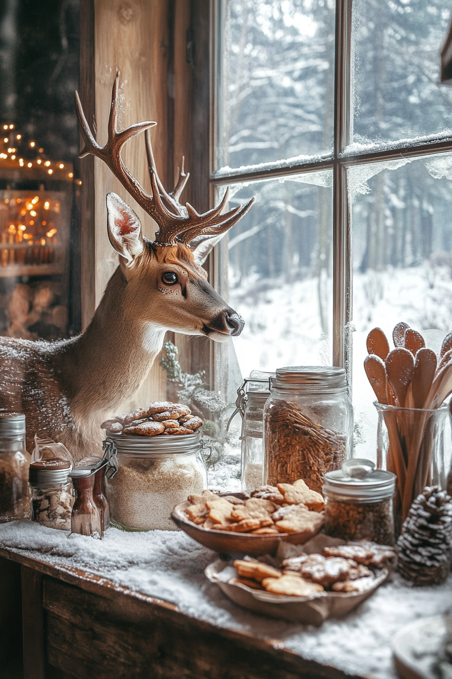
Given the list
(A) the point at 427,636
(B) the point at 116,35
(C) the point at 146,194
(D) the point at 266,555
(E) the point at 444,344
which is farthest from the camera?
(B) the point at 116,35

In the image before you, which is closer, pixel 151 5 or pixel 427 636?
pixel 427 636

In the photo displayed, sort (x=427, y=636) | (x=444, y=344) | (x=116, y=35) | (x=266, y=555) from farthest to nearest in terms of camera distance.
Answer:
(x=116, y=35), (x=444, y=344), (x=266, y=555), (x=427, y=636)

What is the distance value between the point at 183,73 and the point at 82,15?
32 centimetres

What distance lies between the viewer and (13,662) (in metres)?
1.19

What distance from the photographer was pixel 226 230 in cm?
140

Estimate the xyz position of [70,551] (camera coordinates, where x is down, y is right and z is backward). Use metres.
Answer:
(0.37, -0.27, -1.01)

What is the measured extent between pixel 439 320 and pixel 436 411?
1.13 feet

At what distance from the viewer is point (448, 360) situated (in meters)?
1.02

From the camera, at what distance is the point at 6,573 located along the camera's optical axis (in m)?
1.17

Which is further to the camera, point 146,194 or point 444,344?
point 146,194

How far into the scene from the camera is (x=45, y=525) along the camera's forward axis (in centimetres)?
114

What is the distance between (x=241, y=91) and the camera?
1671 mm

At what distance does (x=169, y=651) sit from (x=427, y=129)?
3.69ft

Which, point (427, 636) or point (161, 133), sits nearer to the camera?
point (427, 636)

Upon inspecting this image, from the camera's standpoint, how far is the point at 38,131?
57.1 inches

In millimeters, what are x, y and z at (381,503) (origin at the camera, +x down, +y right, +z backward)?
(253, 239, -901)

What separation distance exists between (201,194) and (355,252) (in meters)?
0.52

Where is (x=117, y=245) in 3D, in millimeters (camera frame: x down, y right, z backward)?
(-200, -231, -1245)

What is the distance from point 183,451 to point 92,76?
1.00 m

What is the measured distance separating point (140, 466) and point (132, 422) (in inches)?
3.5

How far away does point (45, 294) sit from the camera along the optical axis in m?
1.47

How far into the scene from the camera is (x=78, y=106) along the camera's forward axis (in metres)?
1.31
